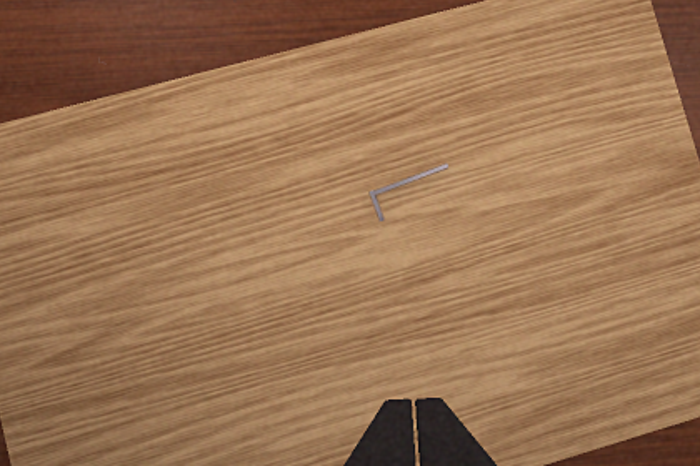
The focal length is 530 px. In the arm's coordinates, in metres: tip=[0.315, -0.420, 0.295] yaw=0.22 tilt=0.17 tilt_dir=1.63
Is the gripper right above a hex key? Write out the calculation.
Hex key: pixel (400, 183)
Where the gripper would land: (390, 266)
Gap right in the image ≈ 0.009 m
Gap up in the image ≈ 0.062 m
Image right, in the arm's axes = (cos(yaw), sin(yaw)) = (cos(0.22), sin(0.22)) = (0.976, 0.218)
Image up, in the arm's axes = (-sin(yaw), cos(yaw)) = (-0.218, 0.976)
Move = gap right × image right + gap up × image up = 0.009 × (0.976, 0.218) + 0.062 × (-0.218, 0.976) = (-0.005, 0.062) m
Goal = tip + move = (0.315, -0.420) + (-0.005, 0.062) = (0.310, -0.358) m
Distance to move = √((-0.005)² + 0.062²) = 0.062 m
Lined up (within 0.02 m)? 0.062 ≥ 0.02, so no
